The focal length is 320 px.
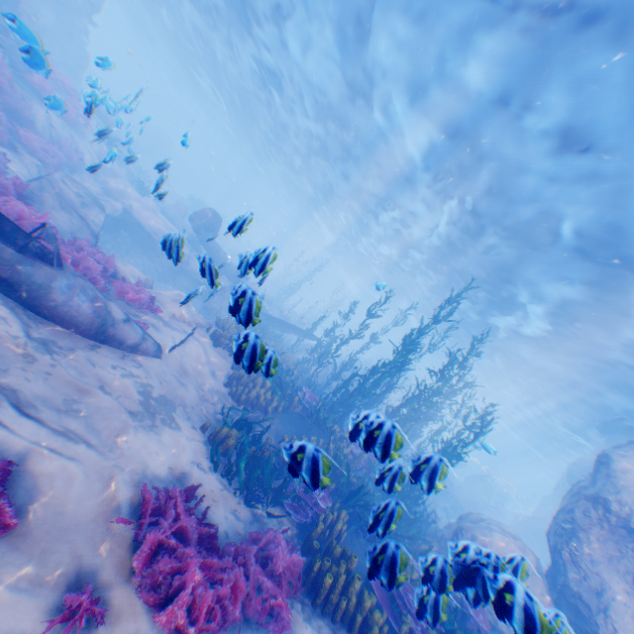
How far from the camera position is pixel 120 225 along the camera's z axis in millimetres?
19156

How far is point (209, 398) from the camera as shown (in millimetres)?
8867

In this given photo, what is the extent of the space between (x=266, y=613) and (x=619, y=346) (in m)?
18.1

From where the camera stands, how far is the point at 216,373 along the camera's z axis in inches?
393

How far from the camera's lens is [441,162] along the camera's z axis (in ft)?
48.5

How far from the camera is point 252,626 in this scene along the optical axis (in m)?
4.22

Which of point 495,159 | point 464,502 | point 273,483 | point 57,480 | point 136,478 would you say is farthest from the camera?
point 464,502

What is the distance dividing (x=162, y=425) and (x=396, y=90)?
50.2 feet

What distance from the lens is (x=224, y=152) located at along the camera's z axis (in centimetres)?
6222

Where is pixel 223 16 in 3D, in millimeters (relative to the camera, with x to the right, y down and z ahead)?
(-6105, -19606, 20672)

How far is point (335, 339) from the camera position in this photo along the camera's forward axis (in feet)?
61.8

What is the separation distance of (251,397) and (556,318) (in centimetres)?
1661

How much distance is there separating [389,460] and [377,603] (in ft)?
16.5

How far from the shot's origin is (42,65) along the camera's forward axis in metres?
5.97

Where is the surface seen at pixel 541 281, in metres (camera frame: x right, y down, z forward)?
(11.03, -1.73, 15.58)

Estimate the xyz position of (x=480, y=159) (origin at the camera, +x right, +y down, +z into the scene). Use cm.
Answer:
(660, -632, 1277)

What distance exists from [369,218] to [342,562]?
83.9 ft

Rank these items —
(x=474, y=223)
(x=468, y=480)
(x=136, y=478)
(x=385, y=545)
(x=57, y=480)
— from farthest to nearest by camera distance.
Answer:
(x=468, y=480) > (x=474, y=223) > (x=136, y=478) > (x=57, y=480) > (x=385, y=545)

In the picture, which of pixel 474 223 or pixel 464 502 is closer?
pixel 474 223

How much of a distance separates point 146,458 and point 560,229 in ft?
50.0

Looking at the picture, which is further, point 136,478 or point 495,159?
point 495,159

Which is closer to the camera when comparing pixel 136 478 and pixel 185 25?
pixel 136 478

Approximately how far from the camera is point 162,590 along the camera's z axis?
143 inches
